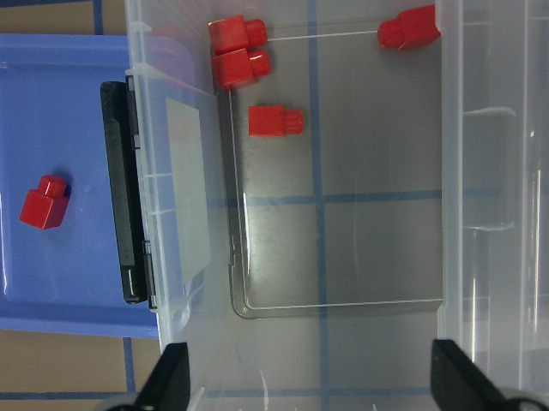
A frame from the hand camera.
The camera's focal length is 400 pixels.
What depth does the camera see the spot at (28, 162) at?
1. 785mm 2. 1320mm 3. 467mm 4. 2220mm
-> 3
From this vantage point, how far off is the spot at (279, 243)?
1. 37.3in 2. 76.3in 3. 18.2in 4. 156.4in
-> 3
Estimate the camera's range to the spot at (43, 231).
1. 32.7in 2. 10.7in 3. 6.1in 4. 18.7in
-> 4
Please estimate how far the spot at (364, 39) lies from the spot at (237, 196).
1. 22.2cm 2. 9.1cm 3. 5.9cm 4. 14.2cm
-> 1
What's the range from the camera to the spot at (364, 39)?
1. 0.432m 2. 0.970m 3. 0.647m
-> 1
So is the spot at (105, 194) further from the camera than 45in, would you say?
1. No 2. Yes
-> 1
